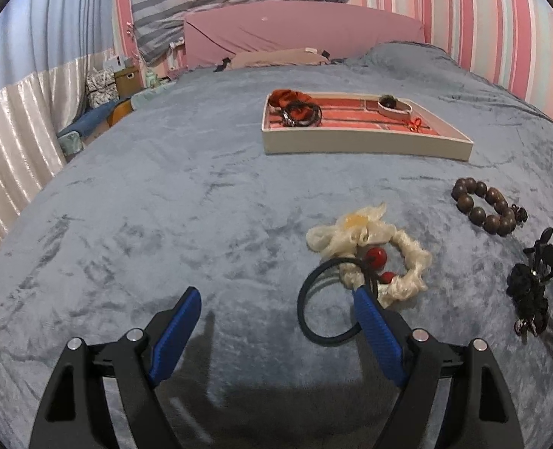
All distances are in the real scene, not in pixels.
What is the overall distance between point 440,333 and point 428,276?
0.04 m

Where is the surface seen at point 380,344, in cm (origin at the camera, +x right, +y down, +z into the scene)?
(4.1, 4.8, 7.7)

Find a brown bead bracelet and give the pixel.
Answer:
[485, 206]

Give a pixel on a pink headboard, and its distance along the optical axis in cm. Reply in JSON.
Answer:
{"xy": [301, 33], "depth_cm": 130.3}

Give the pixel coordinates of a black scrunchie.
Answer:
[529, 297]

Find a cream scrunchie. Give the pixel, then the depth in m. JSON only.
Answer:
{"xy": [417, 262], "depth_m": 0.122}

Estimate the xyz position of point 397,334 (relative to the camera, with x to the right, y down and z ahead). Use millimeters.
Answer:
(46, 42, 73)

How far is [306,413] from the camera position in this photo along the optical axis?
0.293ft

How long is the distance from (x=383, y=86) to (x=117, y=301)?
94.3 cm

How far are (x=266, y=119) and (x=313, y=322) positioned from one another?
0.29 metres

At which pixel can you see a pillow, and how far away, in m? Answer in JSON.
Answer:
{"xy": [276, 56], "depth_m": 1.301}

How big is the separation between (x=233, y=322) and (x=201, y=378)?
4.1 cm

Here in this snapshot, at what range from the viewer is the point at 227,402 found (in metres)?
0.10

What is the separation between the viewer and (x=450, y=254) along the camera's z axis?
149 millimetres

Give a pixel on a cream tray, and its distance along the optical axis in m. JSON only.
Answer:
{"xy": [366, 148], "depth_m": 0.275}

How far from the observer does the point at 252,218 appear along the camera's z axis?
0.20 m

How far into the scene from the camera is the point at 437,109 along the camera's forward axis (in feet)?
1.66

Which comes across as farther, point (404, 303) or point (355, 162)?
point (355, 162)

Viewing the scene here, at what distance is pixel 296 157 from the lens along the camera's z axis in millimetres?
275

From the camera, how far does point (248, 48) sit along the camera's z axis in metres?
1.38

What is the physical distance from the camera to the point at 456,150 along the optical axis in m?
0.26

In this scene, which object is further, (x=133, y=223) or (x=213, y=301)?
(x=133, y=223)

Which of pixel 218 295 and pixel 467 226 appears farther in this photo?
pixel 467 226
